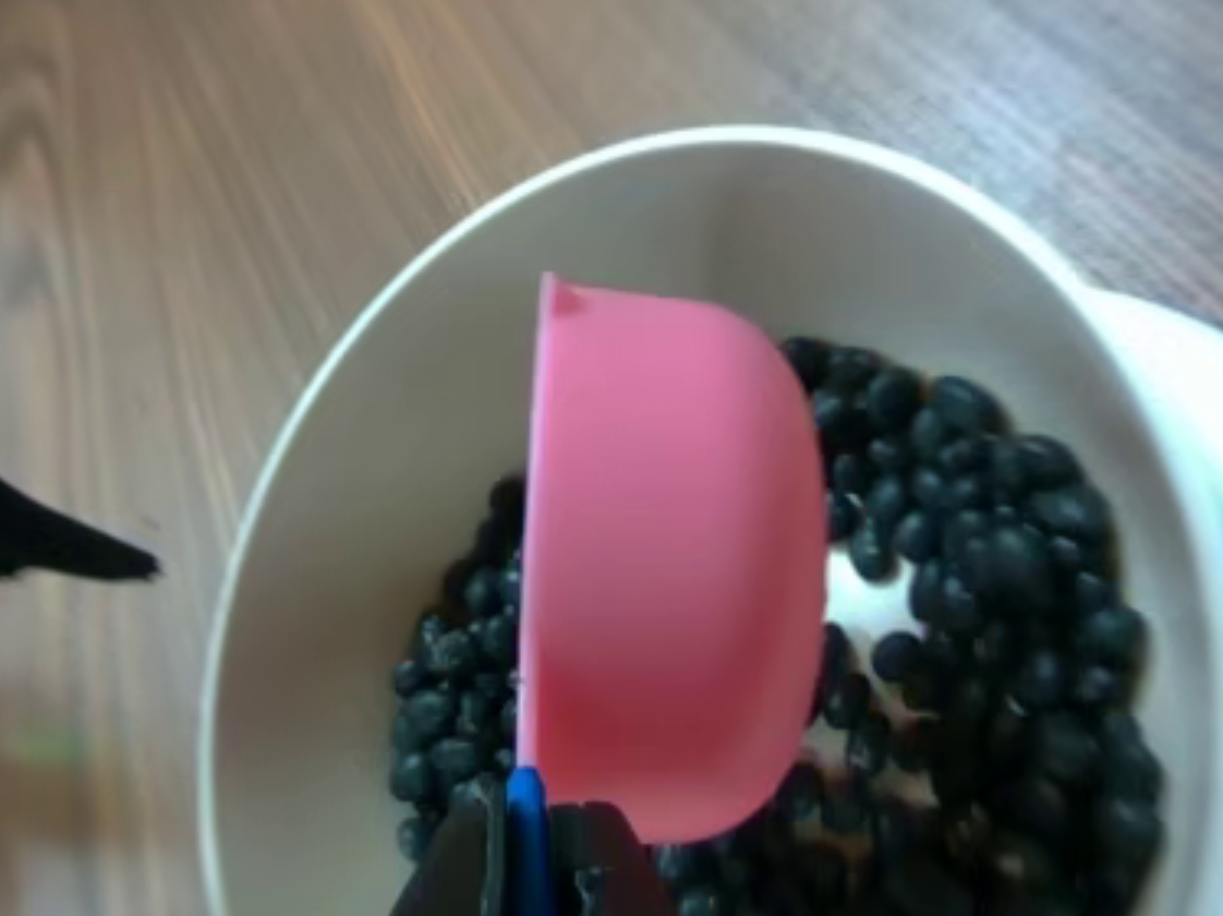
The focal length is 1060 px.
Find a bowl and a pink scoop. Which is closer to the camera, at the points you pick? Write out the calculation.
Bowl: pixel (789, 224), depth ≈ 17.7 cm
Pink scoop: pixel (671, 528), depth ≈ 11.5 cm
Compare the depths: 11.5 < 17.7
Answer: pink scoop
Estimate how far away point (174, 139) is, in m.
0.50
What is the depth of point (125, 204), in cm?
52.0
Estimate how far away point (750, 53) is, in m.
0.29
